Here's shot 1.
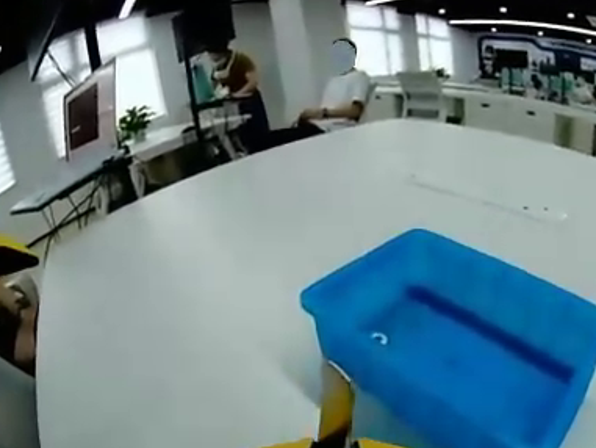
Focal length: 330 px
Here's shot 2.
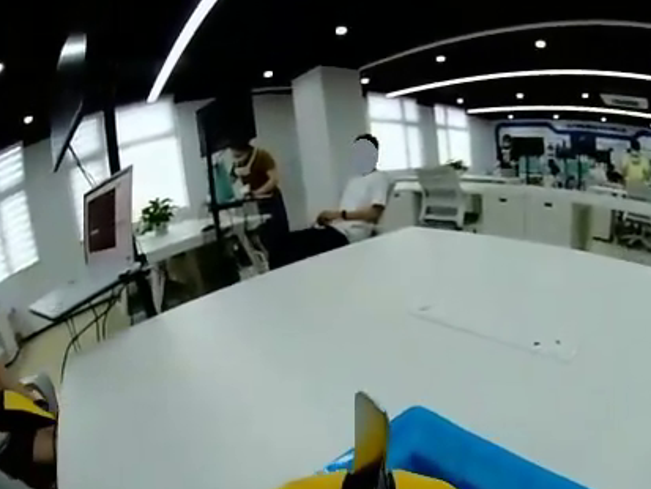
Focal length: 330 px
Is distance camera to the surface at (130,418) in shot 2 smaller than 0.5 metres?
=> Yep.
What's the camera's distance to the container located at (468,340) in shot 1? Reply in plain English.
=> About 0.20 metres from the camera.
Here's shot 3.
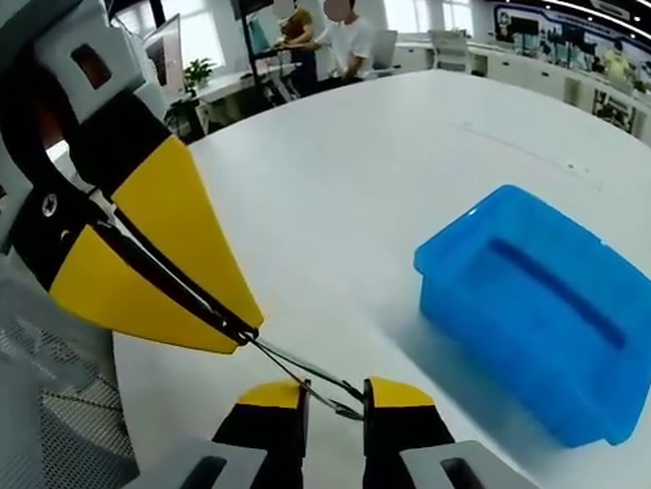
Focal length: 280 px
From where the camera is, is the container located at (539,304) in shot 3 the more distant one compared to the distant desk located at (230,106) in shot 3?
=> Nope.
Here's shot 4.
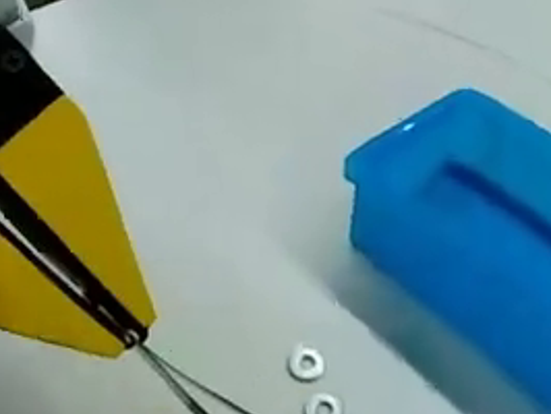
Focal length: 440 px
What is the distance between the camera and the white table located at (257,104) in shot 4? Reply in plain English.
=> Around 0.33 metres.
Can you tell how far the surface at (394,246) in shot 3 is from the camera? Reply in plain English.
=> 0.23 metres or so.
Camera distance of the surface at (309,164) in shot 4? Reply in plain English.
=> 0.27 metres from the camera.
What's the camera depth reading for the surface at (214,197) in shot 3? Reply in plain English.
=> The camera is 0.36 metres from the surface at (214,197) in shot 3.
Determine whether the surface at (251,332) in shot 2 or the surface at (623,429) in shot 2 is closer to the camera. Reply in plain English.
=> The surface at (623,429) in shot 2 is nearer the lens.
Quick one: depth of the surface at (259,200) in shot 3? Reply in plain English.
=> The camera is 0.32 metres from the surface at (259,200) in shot 3.
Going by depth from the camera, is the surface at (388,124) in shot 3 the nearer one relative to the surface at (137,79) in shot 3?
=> Nope.
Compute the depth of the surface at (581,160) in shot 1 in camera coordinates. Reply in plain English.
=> 0.58 metres, roughly.
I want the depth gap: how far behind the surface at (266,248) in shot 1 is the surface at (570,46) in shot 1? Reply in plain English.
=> 2.96 metres, approximately.
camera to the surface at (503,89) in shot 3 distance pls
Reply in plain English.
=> 0.60 metres or so.
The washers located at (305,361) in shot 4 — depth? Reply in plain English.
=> 0.18 metres from the camera.
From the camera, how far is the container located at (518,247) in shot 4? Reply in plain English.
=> Somewhere near 0.22 metres.
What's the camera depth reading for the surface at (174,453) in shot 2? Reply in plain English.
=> 0.27 metres or so.
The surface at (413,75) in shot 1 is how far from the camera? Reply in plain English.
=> That's 2.43 metres.
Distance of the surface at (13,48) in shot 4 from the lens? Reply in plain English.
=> I'd say 0.07 metres.
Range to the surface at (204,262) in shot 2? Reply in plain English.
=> 2.63 metres.
